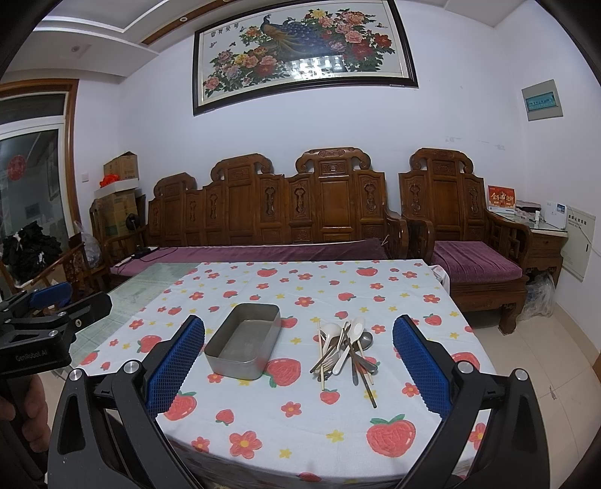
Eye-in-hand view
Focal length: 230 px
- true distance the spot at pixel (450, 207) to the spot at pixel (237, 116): 5.7 ft
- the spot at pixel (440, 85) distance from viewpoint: 3.7 ft
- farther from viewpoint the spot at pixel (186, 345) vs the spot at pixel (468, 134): the spot at pixel (468, 134)
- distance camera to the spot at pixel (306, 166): 5.1 ft
